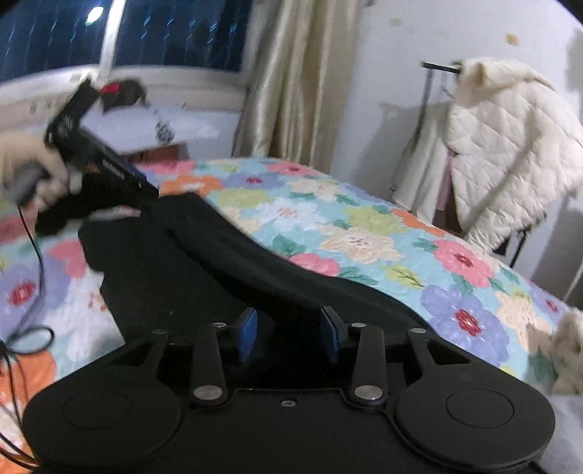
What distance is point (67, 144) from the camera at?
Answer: 20.5 centimetres
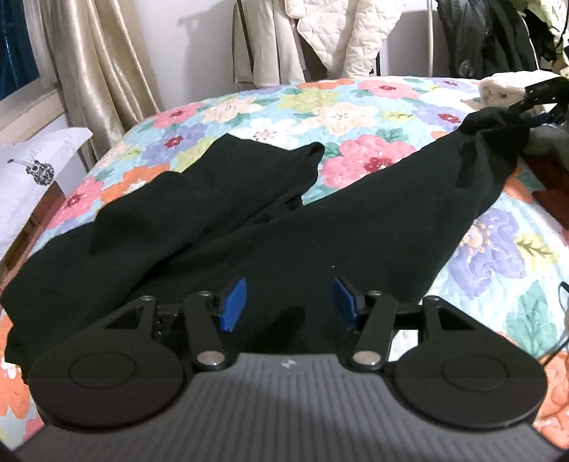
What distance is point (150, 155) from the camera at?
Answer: 49.8 centimetres
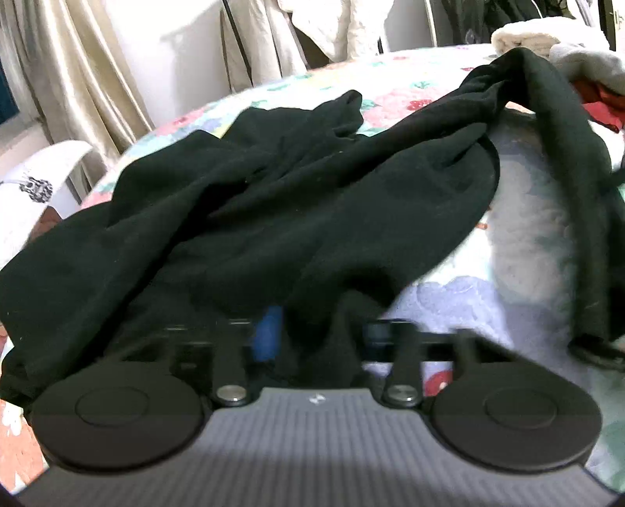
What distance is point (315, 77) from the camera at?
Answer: 58.3 centimetres
